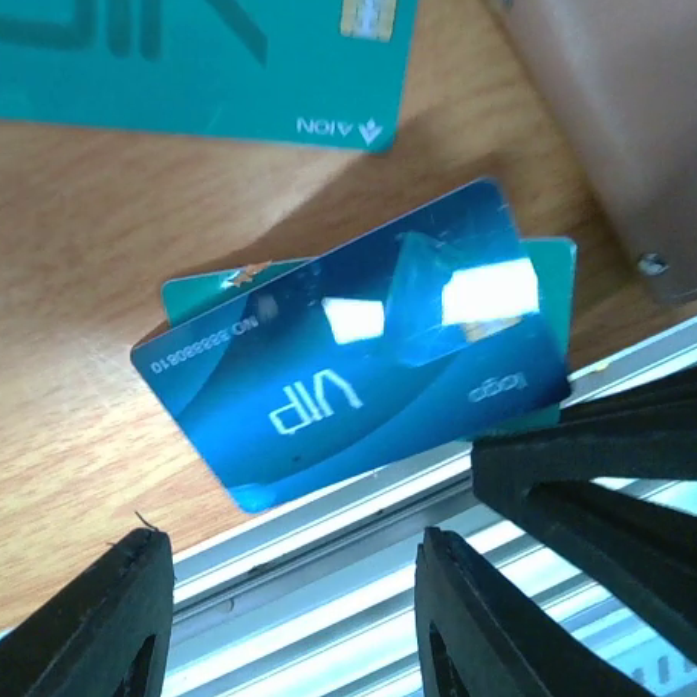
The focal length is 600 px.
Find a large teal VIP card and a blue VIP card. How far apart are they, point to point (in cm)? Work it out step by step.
Large teal VIP card: pixel (303, 64), depth: about 11.7 cm
Blue VIP card: pixel (398, 346), depth: about 12.9 cm
Difference in the image plane: about 5.9 cm
Depth difference = 12.9 - 11.7 = 1.2 cm
Straight-line distance = sqrt(difference in the image plane^2 + depth difference^2) = sqrt(5.9^2 + 1.2^2) = 6.0 cm
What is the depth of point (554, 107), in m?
0.126
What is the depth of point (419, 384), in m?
0.132
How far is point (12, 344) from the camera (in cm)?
12.8
